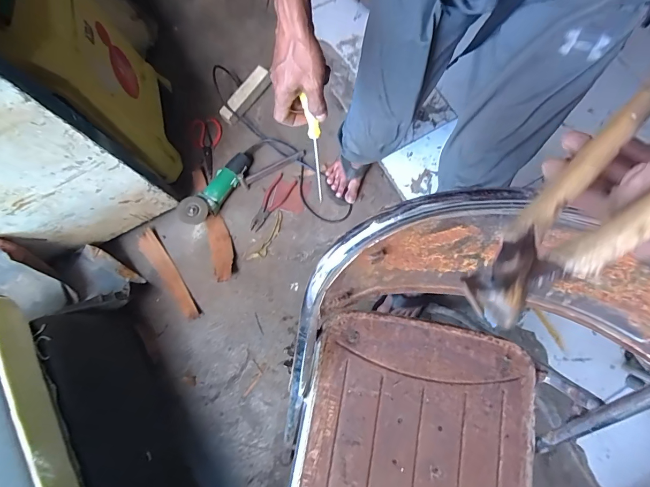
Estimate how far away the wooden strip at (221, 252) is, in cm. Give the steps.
Edge pixels: (213, 215), (226, 280)
Physical size across the line of sight ≈ 19.0 cm
Size in pixels = √((226 - 213)² + (280 - 215)²) = 66 px
Focal length ≈ 360 px
Depth = focal length × physical size / size in pixels = 360 × 19.0 / 66 = 103.6 cm
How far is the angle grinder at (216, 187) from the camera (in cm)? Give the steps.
Edge pixels: (180, 220), (253, 158)
Physical size across the line of sight ≈ 27.1 cm
Size in pixels = √((253 - 180)² + (220 - 158)²) = 96 px
Depth = focal length × physical size / size in pixels = 360 × 27.1 / 96 = 101.6 cm
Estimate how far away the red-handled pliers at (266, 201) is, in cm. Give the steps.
Edge pixels: (295, 178), (257, 231)
Physical size across the line of sight ≈ 19.4 cm
Size in pixels = √((295 - 257)² + (231 - 178)²) = 65 px
Depth = focal length × physical size / size in pixels = 360 × 19.4 / 65 = 107.4 cm
